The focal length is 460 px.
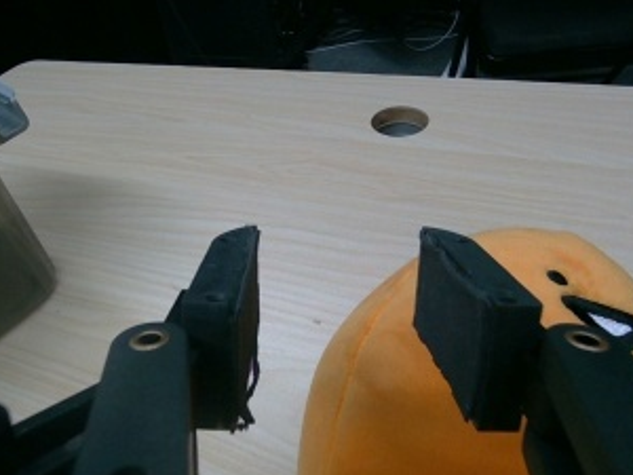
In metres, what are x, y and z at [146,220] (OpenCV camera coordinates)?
(-0.130, -0.013, 0.345)

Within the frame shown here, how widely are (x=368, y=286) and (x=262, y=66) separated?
5.378ft

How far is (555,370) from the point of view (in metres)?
0.07

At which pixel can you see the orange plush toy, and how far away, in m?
(401, 402), 0.095 m

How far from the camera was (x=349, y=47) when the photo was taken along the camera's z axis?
1955mm

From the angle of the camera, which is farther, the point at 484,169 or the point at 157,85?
the point at 157,85

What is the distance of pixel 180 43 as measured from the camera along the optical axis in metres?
1.73

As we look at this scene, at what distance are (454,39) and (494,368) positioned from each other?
2.07m

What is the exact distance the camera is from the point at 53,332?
0.914 ft

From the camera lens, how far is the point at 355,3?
2.08 meters

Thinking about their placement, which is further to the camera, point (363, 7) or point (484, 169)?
point (363, 7)

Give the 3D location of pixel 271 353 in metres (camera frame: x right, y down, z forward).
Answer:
(-0.025, 0.064, 0.253)

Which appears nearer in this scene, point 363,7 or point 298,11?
point 298,11

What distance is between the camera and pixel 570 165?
339mm

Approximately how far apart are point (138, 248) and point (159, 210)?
41 mm

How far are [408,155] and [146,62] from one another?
1.61 metres

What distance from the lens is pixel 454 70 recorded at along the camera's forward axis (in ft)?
3.88

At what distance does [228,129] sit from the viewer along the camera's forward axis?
42.7cm
